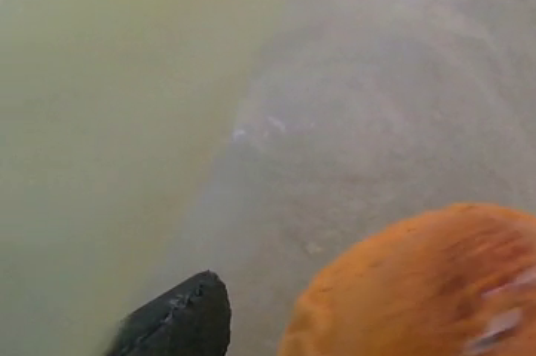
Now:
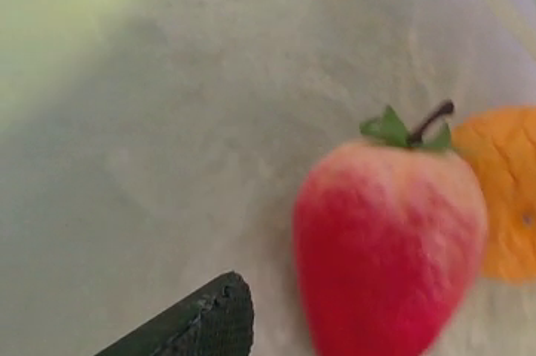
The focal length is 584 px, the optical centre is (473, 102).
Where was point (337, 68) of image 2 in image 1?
[475, 2]
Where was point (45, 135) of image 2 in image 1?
[156, 65]
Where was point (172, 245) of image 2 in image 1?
[291, 185]
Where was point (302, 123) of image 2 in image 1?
[437, 58]
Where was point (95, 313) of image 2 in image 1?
[204, 256]
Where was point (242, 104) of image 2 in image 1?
[367, 37]
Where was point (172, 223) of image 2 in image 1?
[291, 160]
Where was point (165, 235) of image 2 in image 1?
[282, 173]
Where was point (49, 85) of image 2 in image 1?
[162, 16]
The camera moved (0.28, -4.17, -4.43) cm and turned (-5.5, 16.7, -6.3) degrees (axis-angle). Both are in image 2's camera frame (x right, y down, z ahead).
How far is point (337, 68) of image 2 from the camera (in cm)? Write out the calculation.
Same point in image 1: (475, 2)
Lens distortion: small
With the camera's turn undone = (475, 2) rotated by (5.5, -16.7, 6.3) degrees = (314, -71)
Disparity in y = -71 - 68 = -139 px
Pixels from centre = -71 - 102 = -173 px
Depth = (focal length × move down - pixels from centre × move ahead) / disparity = (584 × (-4.17) - (-173) × (-4.43)) / (-139) = (-2435.28 - 766.39) / (-139) = -3201.67 / (-139) = 23.0 cm
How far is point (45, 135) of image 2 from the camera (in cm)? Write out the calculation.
Same point in image 1: (156, 65)
Lens distortion: too large to triangulate
Depth by eye ≈ 15.8 cm
